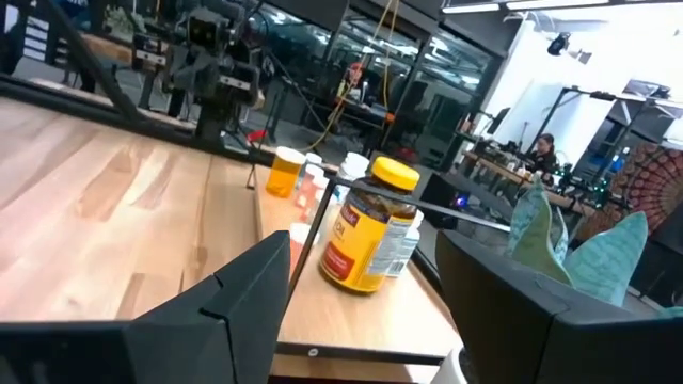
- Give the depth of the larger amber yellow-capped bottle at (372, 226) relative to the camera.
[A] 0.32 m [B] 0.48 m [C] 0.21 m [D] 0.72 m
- [A]
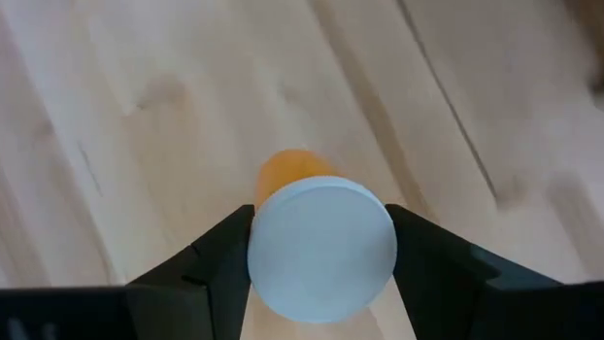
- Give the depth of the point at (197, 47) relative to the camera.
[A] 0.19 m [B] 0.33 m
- [A]
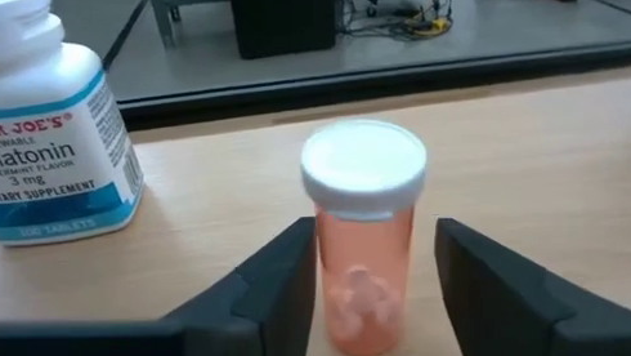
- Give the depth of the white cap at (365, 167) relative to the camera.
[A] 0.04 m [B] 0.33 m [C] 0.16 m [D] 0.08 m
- [D]
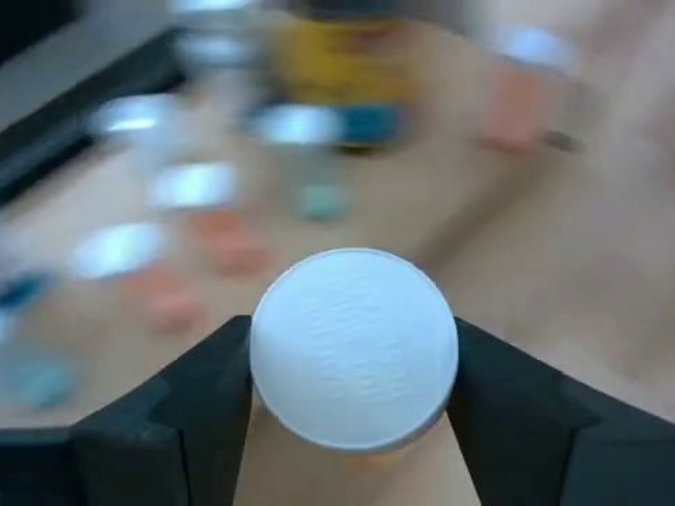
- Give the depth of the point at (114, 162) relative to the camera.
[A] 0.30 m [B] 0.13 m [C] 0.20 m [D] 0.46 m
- [A]
